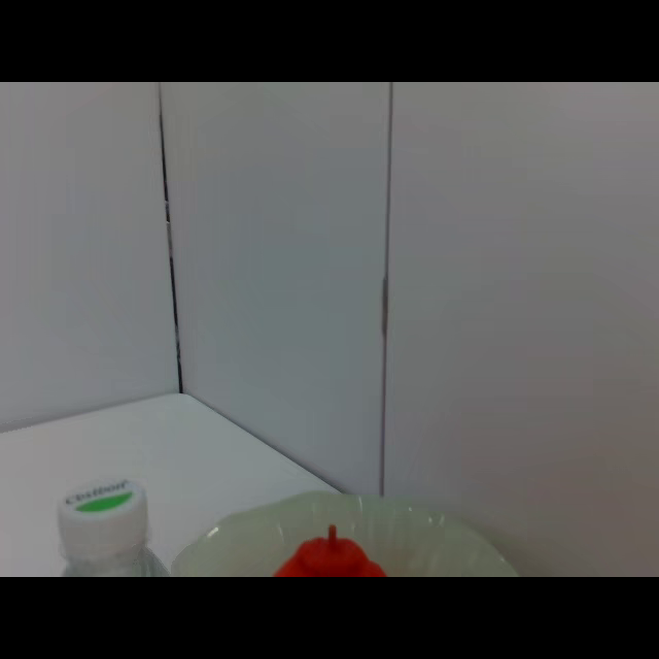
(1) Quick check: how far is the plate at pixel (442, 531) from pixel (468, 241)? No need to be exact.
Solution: Approx. 20 centimeters.
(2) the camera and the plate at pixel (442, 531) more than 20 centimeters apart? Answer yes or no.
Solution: Yes.
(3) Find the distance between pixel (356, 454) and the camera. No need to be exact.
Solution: Approx. 56 centimeters.
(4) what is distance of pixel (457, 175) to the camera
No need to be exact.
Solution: Approx. 42 centimeters.
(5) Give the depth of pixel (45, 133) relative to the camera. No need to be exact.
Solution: Approx. 69 centimeters.
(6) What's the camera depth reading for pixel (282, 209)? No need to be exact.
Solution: Approx. 59 centimeters.
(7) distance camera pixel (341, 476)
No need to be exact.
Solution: Approx. 59 centimeters.
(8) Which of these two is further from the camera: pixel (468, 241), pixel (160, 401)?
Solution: Pixel (160, 401).
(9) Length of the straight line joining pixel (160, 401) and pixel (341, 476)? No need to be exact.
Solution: Approx. 33 centimeters.
